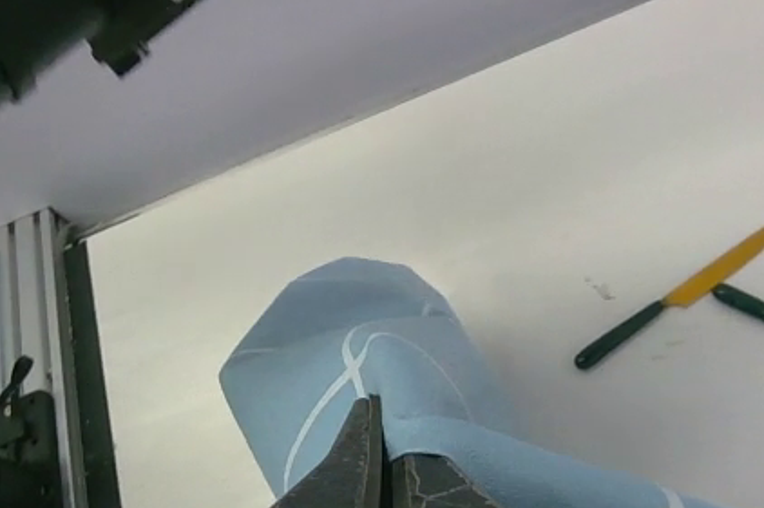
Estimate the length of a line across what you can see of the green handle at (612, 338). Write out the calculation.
True span: about 8.4 cm
Endpoints: (576, 366), (662, 302)
Span in pixels = sqrt((662 - 576)^2 + (366 - 302)^2) = 107 px
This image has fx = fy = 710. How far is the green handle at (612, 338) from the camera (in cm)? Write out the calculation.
Distance from the camera = focal length * true span / span in pixels = 710 * 8.4 / 107 = 55.7 cm
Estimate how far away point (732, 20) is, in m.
0.640
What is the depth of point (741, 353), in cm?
51.8
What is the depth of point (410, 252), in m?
0.620
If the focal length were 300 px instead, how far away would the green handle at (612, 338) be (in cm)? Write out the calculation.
Distance from the camera = focal length * true span / span in pixels = 300 * 8.4 / 107 = 23.6 cm
